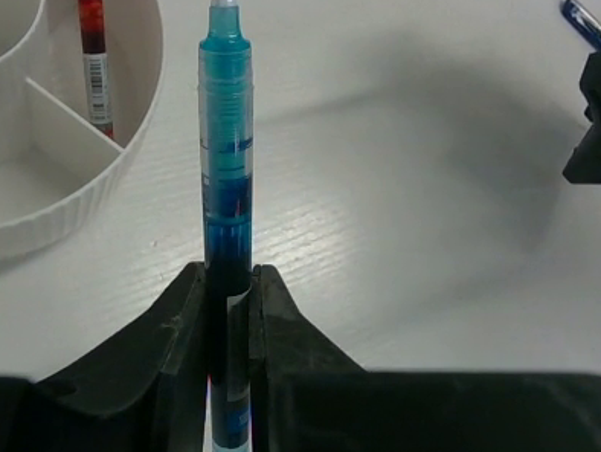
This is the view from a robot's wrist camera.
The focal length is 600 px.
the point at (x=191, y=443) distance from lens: 0.108 metres
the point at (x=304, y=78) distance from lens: 0.346 metres
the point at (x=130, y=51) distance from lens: 0.247 metres
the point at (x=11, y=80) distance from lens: 0.187 metres
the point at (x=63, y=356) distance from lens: 0.266 metres
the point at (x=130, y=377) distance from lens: 0.078 metres
